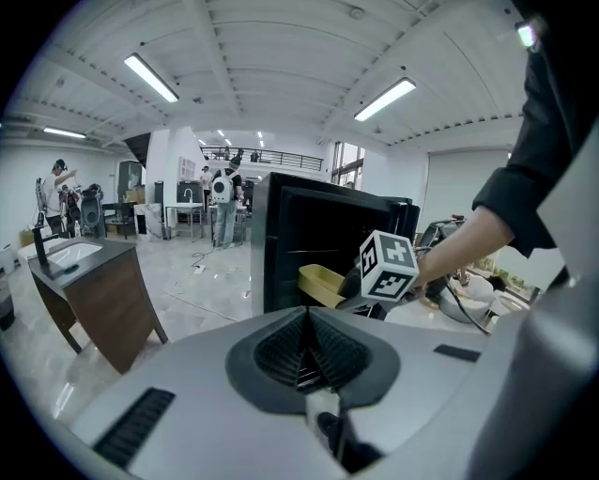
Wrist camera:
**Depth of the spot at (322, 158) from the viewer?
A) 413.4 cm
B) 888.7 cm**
A

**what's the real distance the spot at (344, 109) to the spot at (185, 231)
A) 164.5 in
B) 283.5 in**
A

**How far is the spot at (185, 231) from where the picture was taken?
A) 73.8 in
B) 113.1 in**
B

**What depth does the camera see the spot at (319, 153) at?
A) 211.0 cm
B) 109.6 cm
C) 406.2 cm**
C

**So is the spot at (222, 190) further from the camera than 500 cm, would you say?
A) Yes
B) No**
B

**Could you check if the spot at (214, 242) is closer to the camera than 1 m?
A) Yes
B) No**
B

